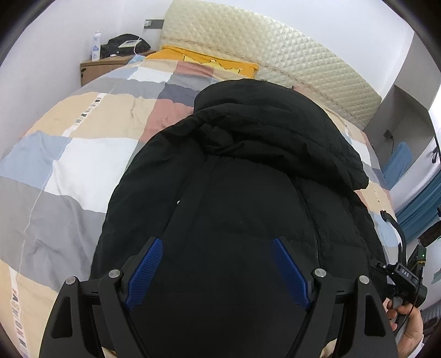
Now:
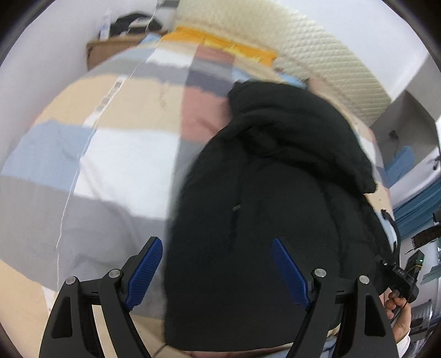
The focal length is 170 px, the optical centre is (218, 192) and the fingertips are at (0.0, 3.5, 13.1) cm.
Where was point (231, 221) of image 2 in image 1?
[170, 215]
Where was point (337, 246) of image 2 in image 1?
[315, 248]
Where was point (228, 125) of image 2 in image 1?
[179, 122]
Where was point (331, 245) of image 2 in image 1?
[307, 247]
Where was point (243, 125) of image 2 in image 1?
[195, 121]
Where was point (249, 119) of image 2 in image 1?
[202, 114]
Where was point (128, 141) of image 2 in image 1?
[94, 147]
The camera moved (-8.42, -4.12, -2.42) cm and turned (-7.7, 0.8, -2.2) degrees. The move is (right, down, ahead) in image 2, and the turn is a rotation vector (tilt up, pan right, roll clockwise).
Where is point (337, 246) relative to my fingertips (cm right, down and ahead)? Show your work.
In image 1: (315, 248)
Lens distortion: too large to triangulate
Depth: about 25.4 cm
Right of the camera: about 22.7 cm
Down from the camera: about 10.4 cm
Offset = (right, down, depth) - fingertips = (22.7, 10.4, 25.4) - (0.0, 3.5, 13.1) = (22.7, 6.9, 12.3) cm
Is that point where the fingertips would close? no
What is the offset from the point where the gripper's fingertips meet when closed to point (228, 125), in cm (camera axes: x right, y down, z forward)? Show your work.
In image 1: (179, 122)
Lens distortion: too large to triangulate
Depth: about 27.2 cm
Right of the camera: about 1.8 cm
Down from the camera: about -11.3 cm
Offset = (right, down, depth) - fingertips = (1.8, -11.3, 27.2) - (0.0, 3.5, 13.1) = (1.8, -14.8, 14.1) cm
Is that point where the fingertips would close? no
